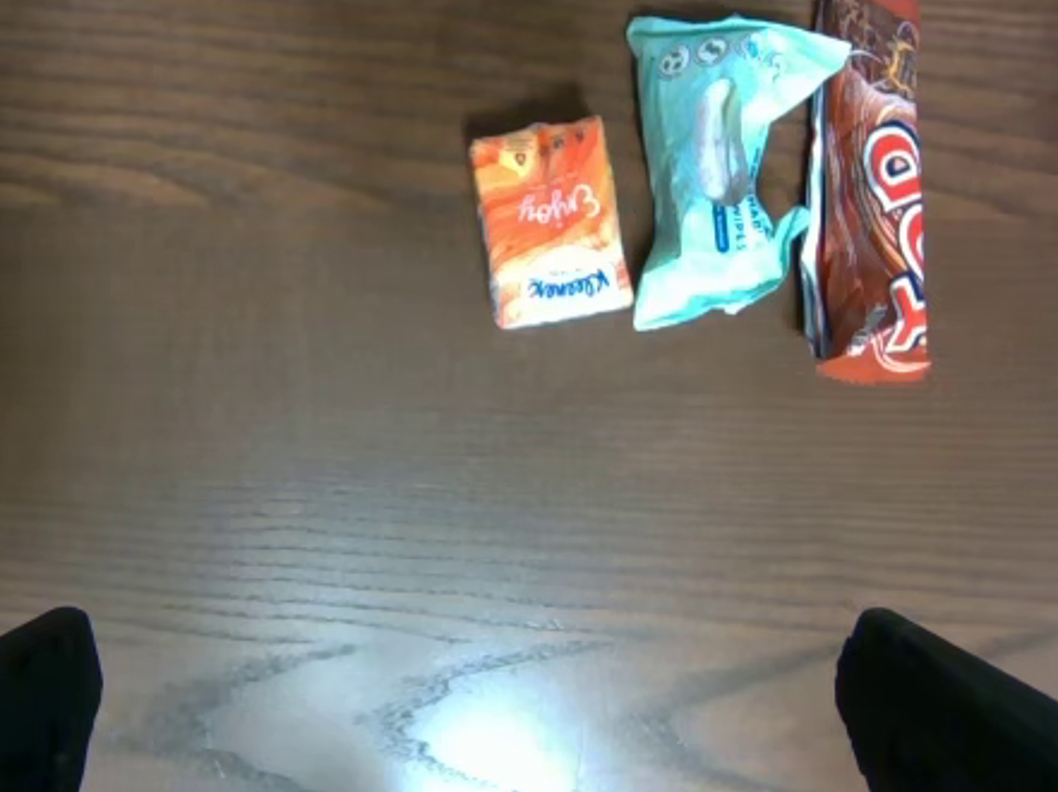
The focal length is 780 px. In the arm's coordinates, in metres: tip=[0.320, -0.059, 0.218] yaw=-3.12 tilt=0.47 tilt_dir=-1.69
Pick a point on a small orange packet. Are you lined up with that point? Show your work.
Small orange packet: at (538, 164)
Spot straight below the gripper: (426, 464)
Error right in the image ≈ 0.042 m
Error up in the image ≈ 0.117 m
Image right, in the arm's axes = (cos(yaw), sin(yaw)) = (cos(-3.12), sin(-3.12)) = (-1.000, -0.022)
Image up, in the arm's axes = (-sin(yaw), cos(yaw)) = (0.022, -1.000)
Move = error right × image right + error up × image up = 0.042 × (-1.000, -0.022) + 0.117 × (0.022, -1.000) = (-0.039, -0.118) m
New position = tip + move = (0.320, -0.059) + (-0.039, -0.118) = (0.281, -0.177) m
Distance to move = √((-0.039)² + (-0.118)²) = 0.124 m
Lined up (within 0.02 m)? 0.124 ≥ 0.02, so no
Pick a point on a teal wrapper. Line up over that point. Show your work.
Teal wrapper: at (735, 68)
Spot straight below the gripper: (426, 464)
Error right in the image ≈ 0.111 m
Error up in the image ≈ 0.150 m
Image right, in the arm's axes = (cos(yaw), sin(yaw)) = (cos(-3.12), sin(-3.12)) = (-1.000, -0.022)
Image up, in the arm's axes = (-sin(yaw), cos(yaw)) = (0.022, -1.000)
Move = error right × image right + error up × image up = 0.111 × (-1.000, -0.022) + 0.150 × (0.022, -1.000) = (-0.108, -0.152) m
New position = tip + move = (0.320, -0.059) + (-0.108, -0.152) = (0.212, -0.211) m
Distance to move = √((-0.108)² + (-0.152)²) = 0.186 m
Already lined up (within 0.02 m)? 0.186 ≥ 0.02, so no
